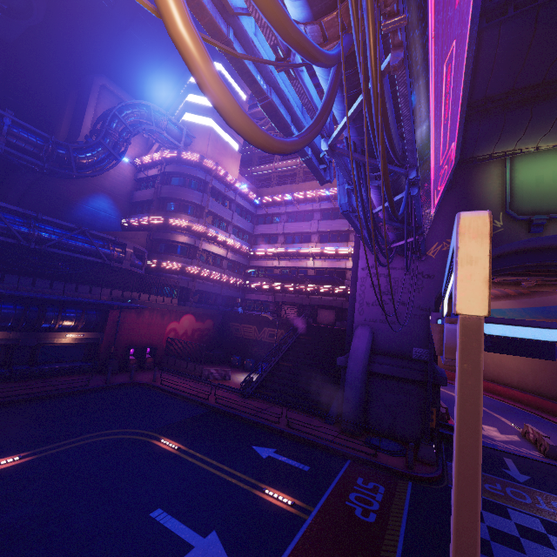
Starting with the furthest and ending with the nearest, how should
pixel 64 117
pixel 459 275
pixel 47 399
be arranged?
pixel 64 117
pixel 47 399
pixel 459 275

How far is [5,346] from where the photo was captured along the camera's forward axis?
703 inches

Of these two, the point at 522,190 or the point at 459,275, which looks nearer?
the point at 459,275

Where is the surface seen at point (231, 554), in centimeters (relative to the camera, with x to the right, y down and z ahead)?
(-121, 719, 724)

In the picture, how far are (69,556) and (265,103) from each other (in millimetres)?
11453

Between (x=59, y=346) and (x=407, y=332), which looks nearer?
(x=407, y=332)

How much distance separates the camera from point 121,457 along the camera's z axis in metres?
11.1

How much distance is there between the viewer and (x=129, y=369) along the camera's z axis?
76.6ft

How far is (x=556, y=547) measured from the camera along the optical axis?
29.4 feet

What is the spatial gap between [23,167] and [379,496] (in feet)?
97.8

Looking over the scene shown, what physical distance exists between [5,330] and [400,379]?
24.9 metres

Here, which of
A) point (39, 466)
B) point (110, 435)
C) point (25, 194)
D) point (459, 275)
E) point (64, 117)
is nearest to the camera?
point (459, 275)

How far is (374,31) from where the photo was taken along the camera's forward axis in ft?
12.2

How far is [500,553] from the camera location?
27.6 ft

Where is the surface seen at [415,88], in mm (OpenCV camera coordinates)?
(2772, -3846, 5633)

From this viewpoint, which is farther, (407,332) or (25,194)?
(25,194)

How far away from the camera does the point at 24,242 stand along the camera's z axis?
658 inches

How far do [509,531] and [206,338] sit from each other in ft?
92.9

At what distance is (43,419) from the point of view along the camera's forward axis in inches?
532

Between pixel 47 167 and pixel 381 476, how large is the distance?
28382 mm

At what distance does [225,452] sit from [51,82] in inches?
2375

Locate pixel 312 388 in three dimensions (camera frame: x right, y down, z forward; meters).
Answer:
(2.51, 8.04, 20.34)

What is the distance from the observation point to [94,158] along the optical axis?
927 inches
